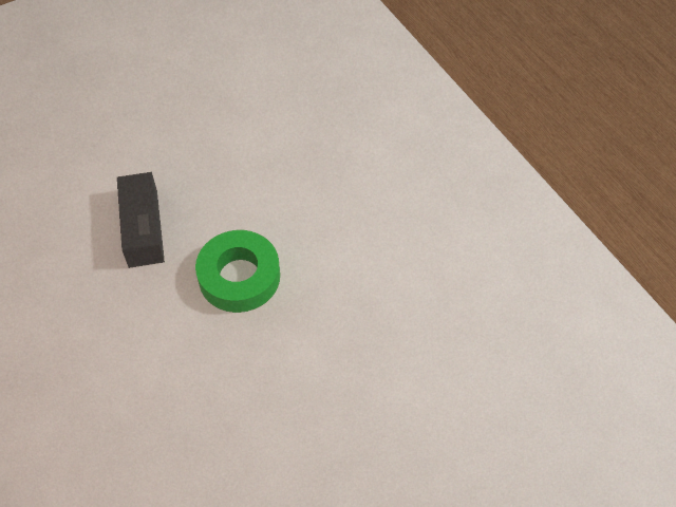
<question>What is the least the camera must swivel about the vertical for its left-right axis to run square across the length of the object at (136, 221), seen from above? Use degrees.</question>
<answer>12 deg</answer>
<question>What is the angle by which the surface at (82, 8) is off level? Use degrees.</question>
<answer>0 deg</answer>
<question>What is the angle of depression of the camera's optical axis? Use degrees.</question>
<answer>57 deg</answer>
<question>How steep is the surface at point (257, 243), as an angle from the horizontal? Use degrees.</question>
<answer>0 deg</answer>
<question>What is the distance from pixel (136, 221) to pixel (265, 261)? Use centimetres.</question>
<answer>10.8 cm</answer>
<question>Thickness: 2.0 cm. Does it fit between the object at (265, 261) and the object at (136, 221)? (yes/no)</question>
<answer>yes</answer>
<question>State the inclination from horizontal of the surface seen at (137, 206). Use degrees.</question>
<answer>0 deg</answer>
